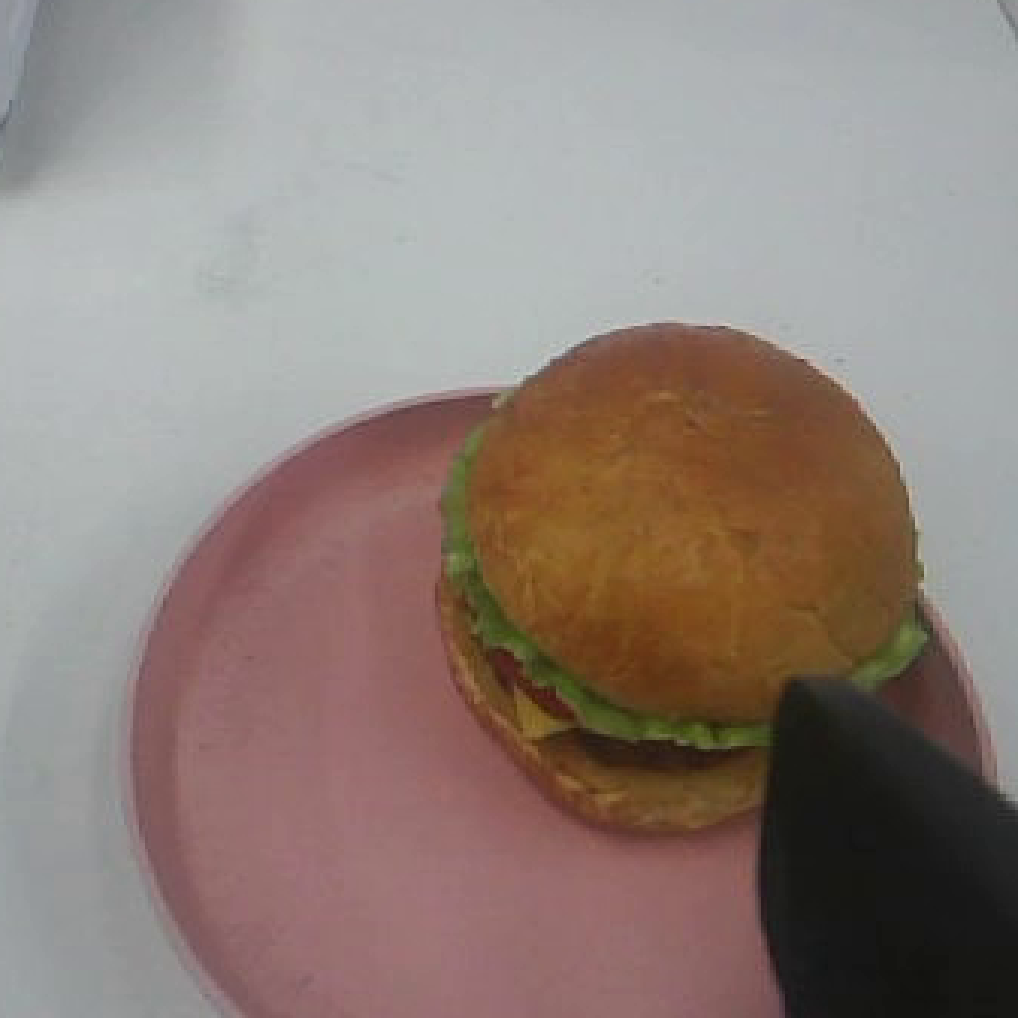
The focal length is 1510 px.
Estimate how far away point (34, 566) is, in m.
0.433
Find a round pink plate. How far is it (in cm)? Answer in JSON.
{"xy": [315, 829], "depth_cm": 37.6}
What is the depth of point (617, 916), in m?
0.361
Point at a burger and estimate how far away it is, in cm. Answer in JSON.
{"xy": [684, 569], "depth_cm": 32.2}
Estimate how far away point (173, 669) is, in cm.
39.3
